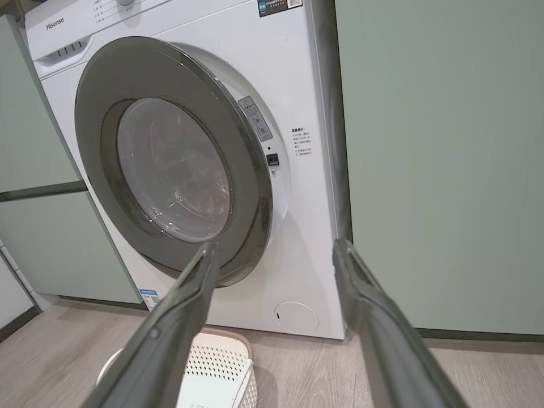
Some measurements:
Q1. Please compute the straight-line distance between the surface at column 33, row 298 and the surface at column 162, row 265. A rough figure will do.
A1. about 86 centimeters

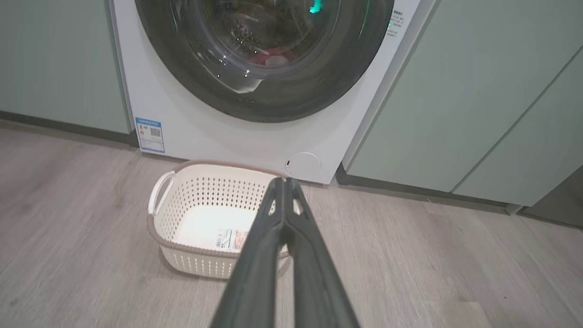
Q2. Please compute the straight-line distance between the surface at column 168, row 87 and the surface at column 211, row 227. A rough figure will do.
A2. about 37 centimeters

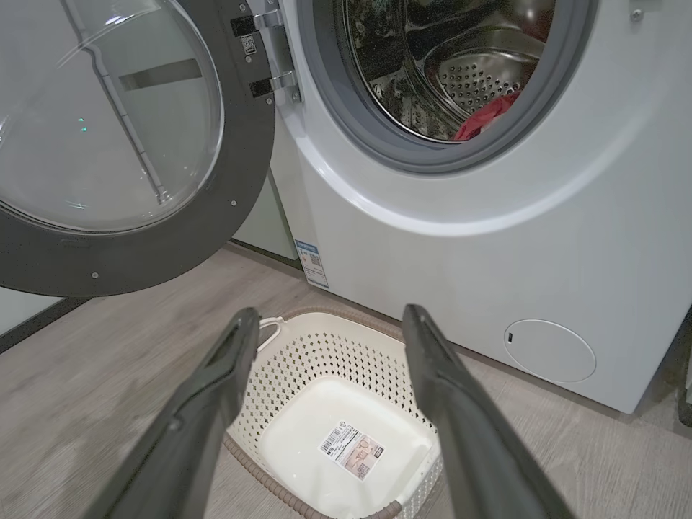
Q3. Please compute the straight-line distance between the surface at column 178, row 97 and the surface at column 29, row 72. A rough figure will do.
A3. about 15 centimeters

